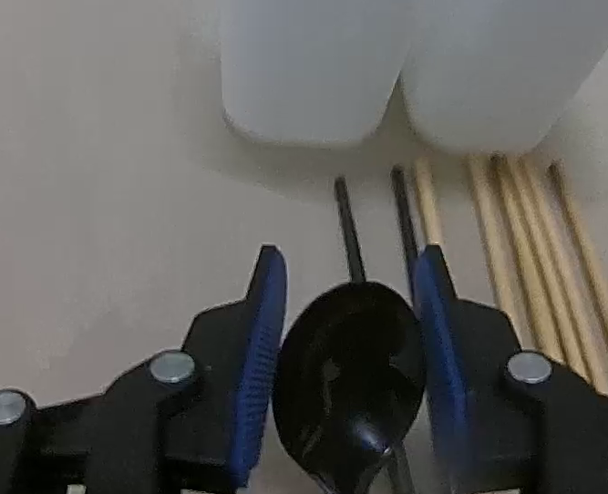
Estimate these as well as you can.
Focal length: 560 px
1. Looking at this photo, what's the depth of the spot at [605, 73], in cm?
27.1 centimeters.
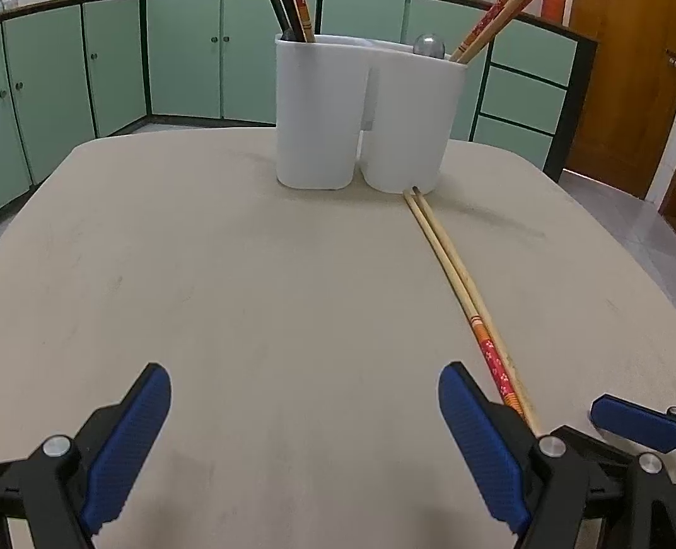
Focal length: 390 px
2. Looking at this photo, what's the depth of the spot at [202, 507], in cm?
12.3 centimeters.
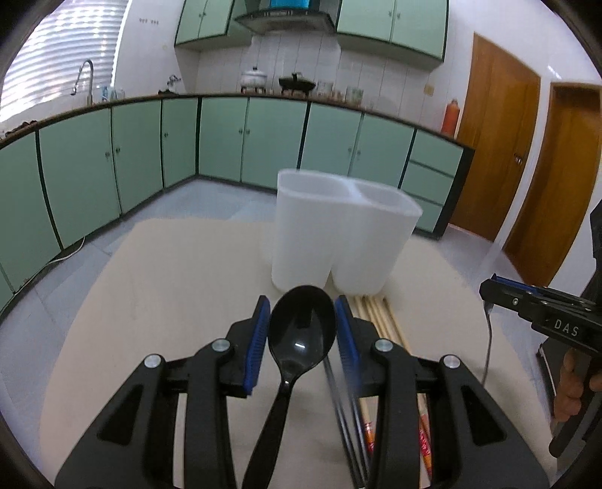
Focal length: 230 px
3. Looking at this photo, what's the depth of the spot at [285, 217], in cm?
20.8 centimeters.
